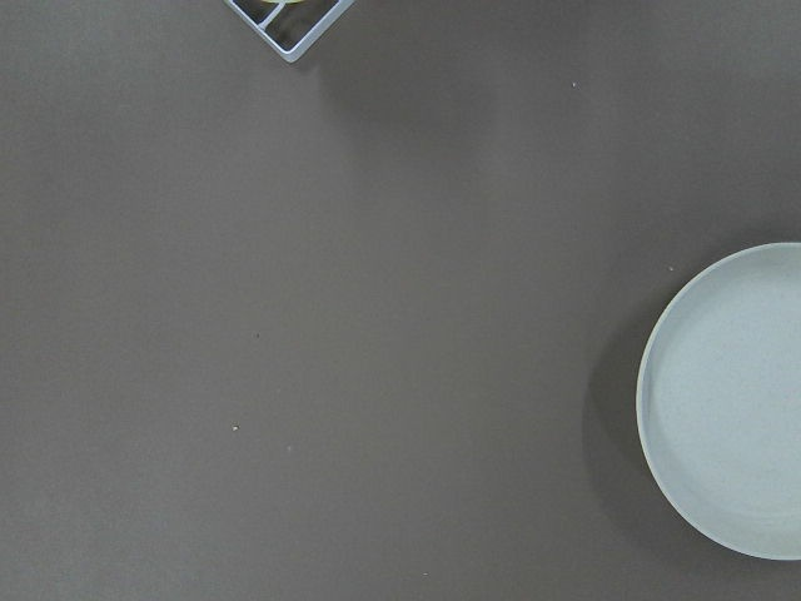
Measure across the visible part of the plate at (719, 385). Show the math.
Physical size ≈ 18.3 cm
Edge pixels: (719, 262), (719, 542)
Size in the image = 542 - 262 = 280 px
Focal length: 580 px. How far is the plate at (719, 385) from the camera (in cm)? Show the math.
Depth = focal length × physical size / size in the image = 580 × 18.3 / 280 = 37.9 cm
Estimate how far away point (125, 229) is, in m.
0.383
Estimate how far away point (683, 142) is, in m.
0.389
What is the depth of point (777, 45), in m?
0.390
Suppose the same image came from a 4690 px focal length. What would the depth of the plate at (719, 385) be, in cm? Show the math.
Depth = focal length × physical size / size in the image = 4690 × 18.3 / 280 = 306.5 cm
